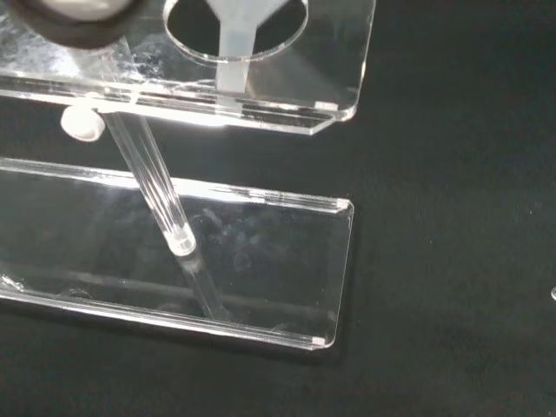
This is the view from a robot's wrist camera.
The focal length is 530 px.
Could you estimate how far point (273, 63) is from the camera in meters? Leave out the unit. 0.157
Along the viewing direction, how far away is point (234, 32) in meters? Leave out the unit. 0.163
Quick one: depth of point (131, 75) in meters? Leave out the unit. 0.160
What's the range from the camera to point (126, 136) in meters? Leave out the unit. 0.228
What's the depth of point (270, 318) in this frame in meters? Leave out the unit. 0.301
